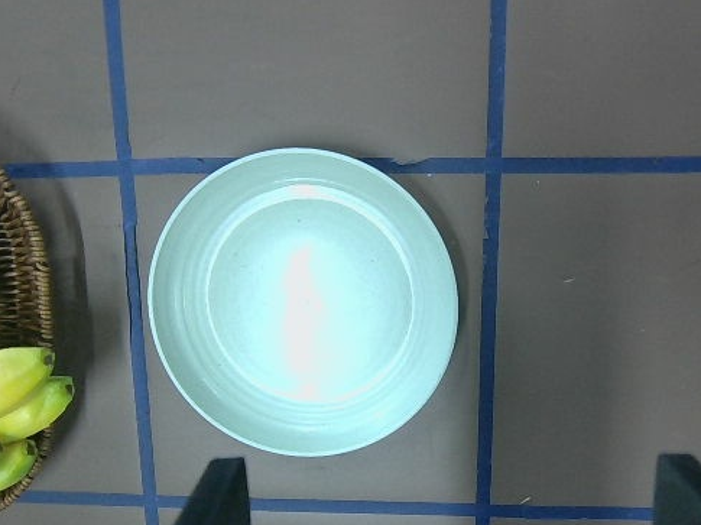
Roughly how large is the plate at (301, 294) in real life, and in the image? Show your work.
True span ≈ 19.5 cm
Edges: (148, 302), (457, 302)
Apparent span = 457 - 148 = 309 px
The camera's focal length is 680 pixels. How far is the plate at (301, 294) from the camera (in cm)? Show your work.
Distance from the camera = focal length * true span / apparent span = 680 * 19.5 / 309 = 42.9 cm
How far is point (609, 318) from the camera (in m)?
0.437
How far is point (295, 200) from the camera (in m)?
0.427
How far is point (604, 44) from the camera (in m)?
0.404
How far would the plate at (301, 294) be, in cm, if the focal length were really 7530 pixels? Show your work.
Distance from the camera = focal length * true span / apparent span = 7530 * 19.5 / 309 = 475.2 cm
